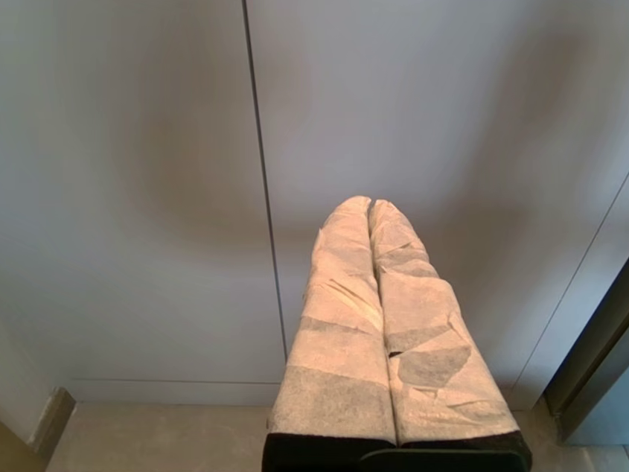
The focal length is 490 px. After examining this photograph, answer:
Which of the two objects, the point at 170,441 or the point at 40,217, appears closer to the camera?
the point at 40,217

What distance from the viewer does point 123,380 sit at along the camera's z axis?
3.333 feet

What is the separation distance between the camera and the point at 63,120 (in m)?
0.566

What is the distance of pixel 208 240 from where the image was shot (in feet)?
2.336

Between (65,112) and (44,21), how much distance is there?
103 mm

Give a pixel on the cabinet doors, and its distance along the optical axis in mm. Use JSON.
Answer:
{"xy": [147, 155], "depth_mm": 605}

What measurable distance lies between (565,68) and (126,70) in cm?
46.5

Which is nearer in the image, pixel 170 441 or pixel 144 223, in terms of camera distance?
pixel 144 223

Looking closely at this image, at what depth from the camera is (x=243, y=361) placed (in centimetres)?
96.1

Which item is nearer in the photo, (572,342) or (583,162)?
(583,162)

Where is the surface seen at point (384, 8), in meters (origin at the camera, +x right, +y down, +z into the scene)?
(0.066, -0.221, 0.476)

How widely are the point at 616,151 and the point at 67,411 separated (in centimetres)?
112.8

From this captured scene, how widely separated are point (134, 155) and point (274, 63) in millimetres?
213

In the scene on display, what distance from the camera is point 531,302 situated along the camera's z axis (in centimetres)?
80.4

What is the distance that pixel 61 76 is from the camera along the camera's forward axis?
1.731ft

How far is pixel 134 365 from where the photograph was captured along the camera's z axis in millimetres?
970

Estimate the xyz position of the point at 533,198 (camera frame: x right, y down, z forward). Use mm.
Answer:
(287, -50, 644)

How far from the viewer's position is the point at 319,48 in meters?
0.506
